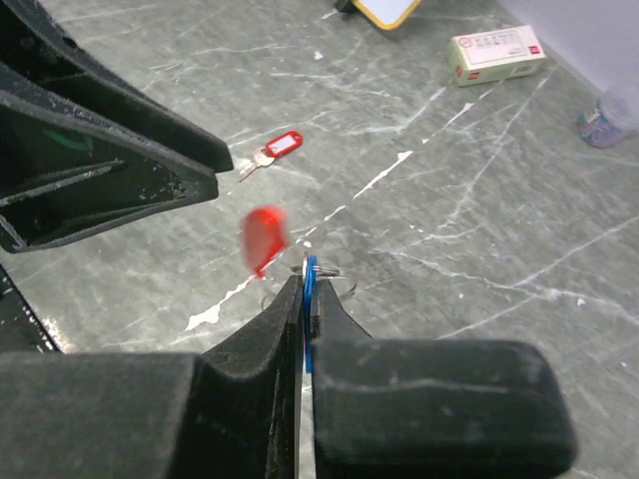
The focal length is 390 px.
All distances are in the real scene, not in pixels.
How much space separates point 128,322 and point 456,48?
0.502 metres

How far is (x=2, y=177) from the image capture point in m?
0.147

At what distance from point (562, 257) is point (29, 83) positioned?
0.504 m

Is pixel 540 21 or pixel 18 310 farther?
pixel 540 21

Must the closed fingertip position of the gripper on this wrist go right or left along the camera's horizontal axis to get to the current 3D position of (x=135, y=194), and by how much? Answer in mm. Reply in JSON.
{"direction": "left", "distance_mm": 76}

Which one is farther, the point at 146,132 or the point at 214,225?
the point at 214,225

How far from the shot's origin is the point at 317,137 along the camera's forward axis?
475 millimetres

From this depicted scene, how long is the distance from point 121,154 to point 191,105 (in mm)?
356

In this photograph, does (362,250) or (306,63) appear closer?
(362,250)

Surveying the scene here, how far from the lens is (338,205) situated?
1.476 ft

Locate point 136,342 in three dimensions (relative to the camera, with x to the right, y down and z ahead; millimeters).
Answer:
(-187, 104, 383)

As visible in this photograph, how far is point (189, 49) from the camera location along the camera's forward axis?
499 millimetres

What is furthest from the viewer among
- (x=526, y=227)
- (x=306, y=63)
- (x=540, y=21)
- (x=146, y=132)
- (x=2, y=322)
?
(x=540, y=21)

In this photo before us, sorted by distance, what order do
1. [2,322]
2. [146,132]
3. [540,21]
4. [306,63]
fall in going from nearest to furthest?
[146,132] < [2,322] < [306,63] < [540,21]

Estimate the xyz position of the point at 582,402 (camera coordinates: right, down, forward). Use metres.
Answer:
(0.268, 0.174, 0.407)

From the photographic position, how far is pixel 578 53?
550 mm

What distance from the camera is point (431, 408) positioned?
0.100 feet

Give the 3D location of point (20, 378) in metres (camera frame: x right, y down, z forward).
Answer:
(-0.025, 0.012, 0.032)

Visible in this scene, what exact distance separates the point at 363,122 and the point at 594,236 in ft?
1.024

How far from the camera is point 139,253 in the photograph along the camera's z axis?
0.411 meters

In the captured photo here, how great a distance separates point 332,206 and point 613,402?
36.5 centimetres

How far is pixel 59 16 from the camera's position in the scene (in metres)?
0.496

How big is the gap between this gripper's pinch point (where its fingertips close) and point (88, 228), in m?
0.100

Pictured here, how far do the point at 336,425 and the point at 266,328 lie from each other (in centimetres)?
6.4

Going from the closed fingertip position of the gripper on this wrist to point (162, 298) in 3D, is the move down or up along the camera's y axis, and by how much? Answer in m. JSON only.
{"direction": "down", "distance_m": 0.047}

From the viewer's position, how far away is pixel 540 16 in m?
0.561

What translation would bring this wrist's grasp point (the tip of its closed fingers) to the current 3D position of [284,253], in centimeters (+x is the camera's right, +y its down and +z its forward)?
(-4.3, 0.2, 27.6)
